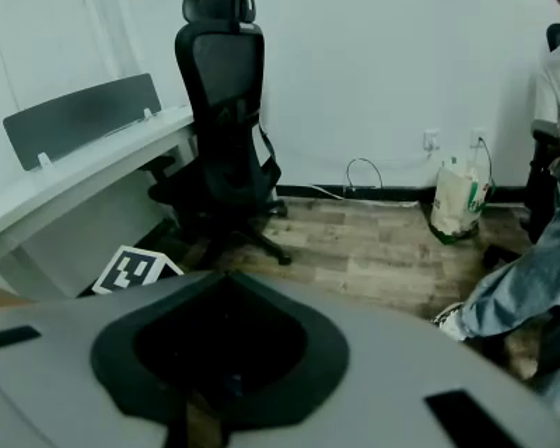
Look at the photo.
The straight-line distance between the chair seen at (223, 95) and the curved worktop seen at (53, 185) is 55.5 centimeters.
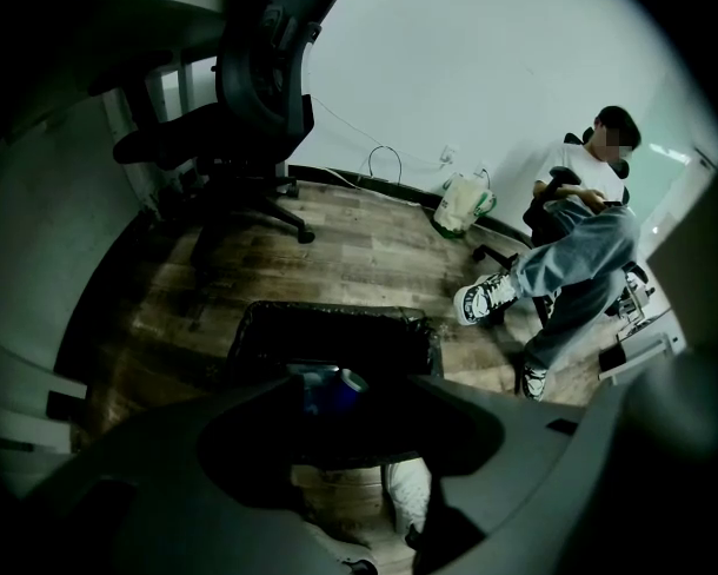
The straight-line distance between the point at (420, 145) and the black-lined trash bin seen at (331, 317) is 105.8 centimeters.
